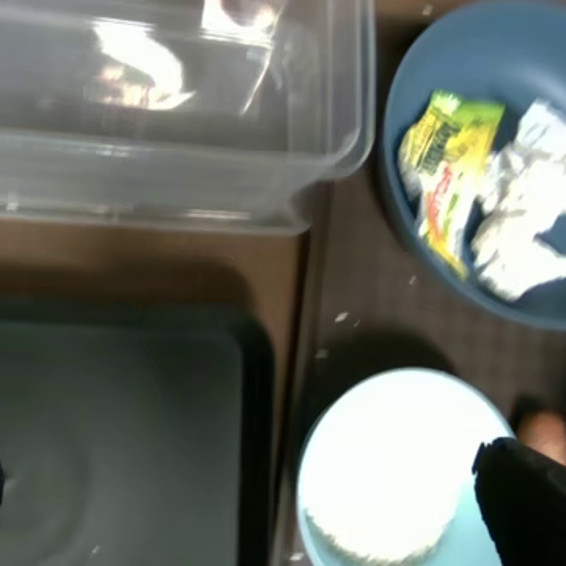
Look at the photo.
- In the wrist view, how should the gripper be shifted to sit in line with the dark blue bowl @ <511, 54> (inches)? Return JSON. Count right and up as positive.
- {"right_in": 7.1, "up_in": 2.4}
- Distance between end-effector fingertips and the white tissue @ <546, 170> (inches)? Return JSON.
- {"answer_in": 11.7}
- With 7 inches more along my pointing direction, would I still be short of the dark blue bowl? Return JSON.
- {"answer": true}
